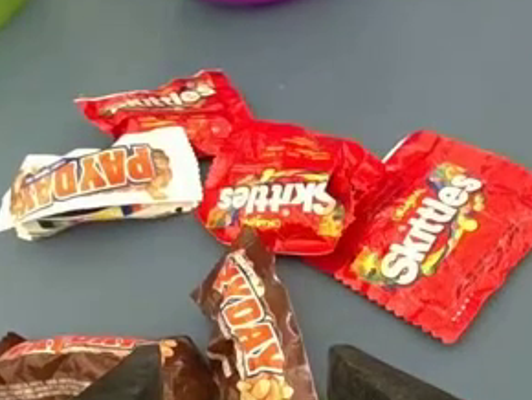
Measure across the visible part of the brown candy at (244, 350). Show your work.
Real size ~ 3.2 cm
Opposite edges: (210, 357), (302, 340)
Size in the image = sqrt((302 - 210)**2 + (357 - 340)**2) = 94 px
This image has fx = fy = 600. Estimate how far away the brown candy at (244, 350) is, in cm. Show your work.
Distance from the camera = focal length * real size / size in the image = 600 * 3.2 / 94 = 20.4 cm
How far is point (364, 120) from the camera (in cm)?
27.8
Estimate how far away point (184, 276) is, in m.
0.258
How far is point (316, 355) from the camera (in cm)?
22.1
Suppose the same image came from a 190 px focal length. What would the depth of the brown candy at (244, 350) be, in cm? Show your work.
Distance from the camera = focal length * real size / size in the image = 190 * 3.2 / 94 = 6.5 cm
